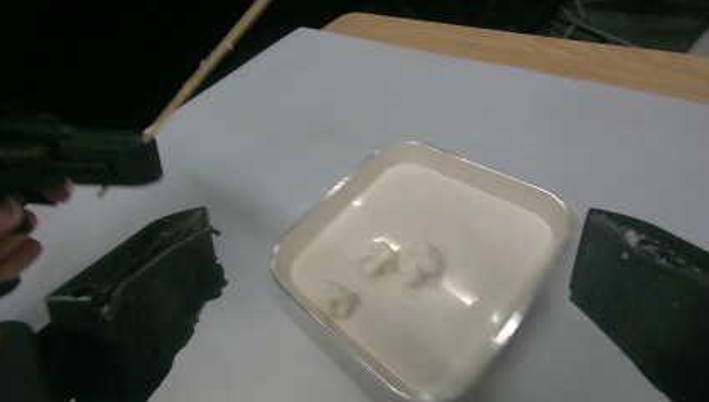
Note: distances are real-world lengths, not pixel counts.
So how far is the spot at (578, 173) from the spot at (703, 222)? Approx. 7.0 cm.
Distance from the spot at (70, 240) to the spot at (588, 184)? Approx. 44.5 cm.
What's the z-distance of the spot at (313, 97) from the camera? Approx. 41.1 cm.
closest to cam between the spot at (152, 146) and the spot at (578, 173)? The spot at (152, 146).
